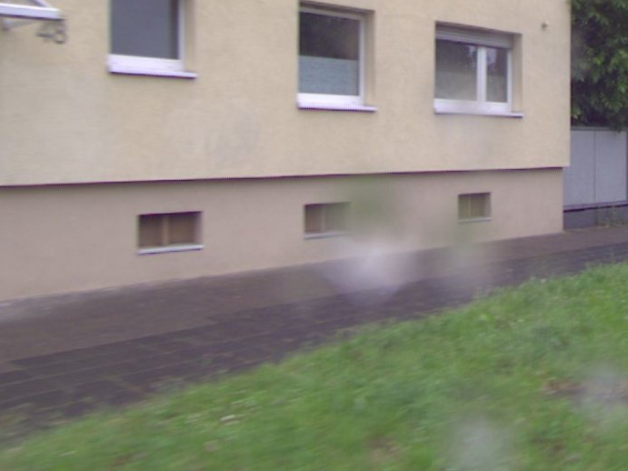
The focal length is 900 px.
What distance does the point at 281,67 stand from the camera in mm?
10765

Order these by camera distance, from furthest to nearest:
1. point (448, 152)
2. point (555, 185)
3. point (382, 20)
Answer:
point (555, 185)
point (448, 152)
point (382, 20)

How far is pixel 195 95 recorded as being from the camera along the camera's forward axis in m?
10.1

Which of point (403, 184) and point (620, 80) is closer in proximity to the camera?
point (403, 184)

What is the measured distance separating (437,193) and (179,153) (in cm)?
434

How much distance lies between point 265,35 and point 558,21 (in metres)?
6.11

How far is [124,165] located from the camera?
9.60 metres

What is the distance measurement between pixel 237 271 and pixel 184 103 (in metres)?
1.95

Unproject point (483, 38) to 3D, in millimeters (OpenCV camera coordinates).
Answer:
(2581, -2893, 13458)

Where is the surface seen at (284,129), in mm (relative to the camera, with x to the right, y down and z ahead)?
(-334, -1221, 10920)

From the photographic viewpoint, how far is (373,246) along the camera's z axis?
1213 cm

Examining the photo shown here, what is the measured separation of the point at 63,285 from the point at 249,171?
2.40 m

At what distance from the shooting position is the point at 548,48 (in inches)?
561

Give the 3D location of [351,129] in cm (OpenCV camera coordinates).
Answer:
(48, -130, 1155)

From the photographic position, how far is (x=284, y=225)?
11.1 metres

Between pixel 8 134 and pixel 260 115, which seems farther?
pixel 260 115

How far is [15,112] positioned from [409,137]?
5.35 m

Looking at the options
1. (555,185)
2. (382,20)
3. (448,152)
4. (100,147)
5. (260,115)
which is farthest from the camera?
(555,185)

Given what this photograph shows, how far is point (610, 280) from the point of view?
821cm

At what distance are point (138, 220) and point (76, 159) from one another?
964mm

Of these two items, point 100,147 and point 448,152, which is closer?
point 100,147

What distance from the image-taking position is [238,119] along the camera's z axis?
1048cm

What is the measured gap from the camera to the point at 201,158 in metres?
10.2
